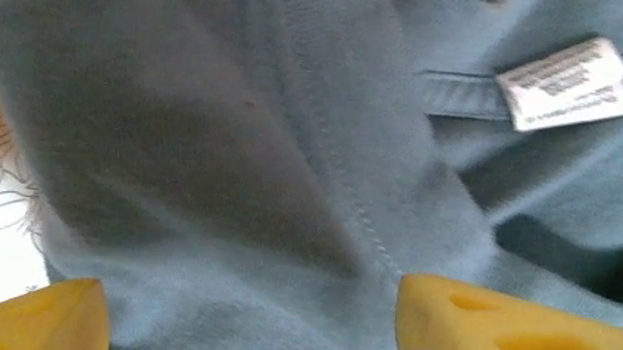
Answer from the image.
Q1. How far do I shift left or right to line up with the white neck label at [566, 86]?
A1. Should be 0.074 m to the right.

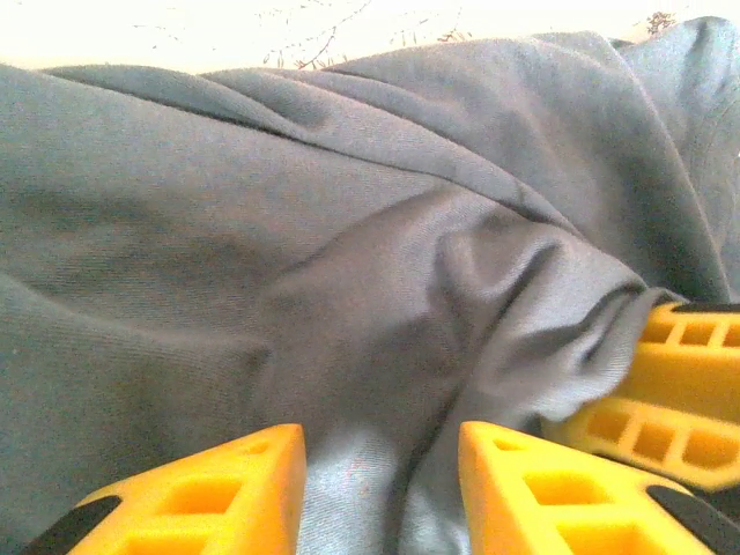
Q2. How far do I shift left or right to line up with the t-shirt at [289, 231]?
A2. Should be 0.025 m to the left.

